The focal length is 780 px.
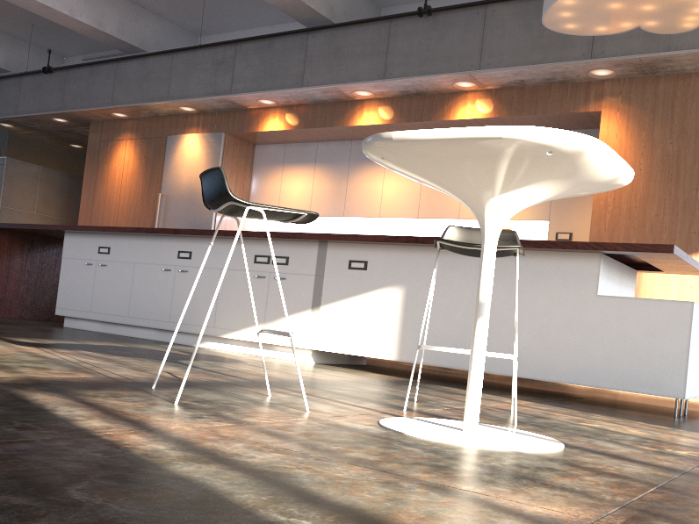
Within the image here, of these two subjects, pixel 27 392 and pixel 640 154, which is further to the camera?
pixel 640 154

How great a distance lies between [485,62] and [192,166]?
404 cm

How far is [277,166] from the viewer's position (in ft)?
31.6

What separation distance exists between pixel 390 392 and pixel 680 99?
13.8ft

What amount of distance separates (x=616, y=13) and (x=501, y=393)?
2768mm

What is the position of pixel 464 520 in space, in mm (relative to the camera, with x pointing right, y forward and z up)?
(207, 1374, -464)

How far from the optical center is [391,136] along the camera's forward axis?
2.47 m

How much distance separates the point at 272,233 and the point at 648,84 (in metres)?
3.50

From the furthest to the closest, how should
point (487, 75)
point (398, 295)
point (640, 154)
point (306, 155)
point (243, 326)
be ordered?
point (306, 155) > point (487, 75) > point (640, 154) > point (243, 326) > point (398, 295)

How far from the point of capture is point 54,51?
11995 mm

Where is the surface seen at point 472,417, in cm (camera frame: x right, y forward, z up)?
(42, 261, -53)

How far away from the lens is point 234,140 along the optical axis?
9.54m

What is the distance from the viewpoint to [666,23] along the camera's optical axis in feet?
18.1

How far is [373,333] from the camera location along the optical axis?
547 cm

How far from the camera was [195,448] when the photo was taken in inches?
71.0

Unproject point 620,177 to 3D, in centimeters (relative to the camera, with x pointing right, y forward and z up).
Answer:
(89, 259, 28)

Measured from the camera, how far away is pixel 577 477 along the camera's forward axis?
6.49ft

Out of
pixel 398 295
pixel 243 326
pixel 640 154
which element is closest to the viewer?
pixel 398 295

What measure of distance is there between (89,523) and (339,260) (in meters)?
4.63

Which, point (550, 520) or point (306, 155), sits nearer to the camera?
point (550, 520)

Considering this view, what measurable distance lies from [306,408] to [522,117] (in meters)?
5.33

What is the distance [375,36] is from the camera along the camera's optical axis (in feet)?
25.5

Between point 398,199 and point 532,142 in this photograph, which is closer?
point 532,142
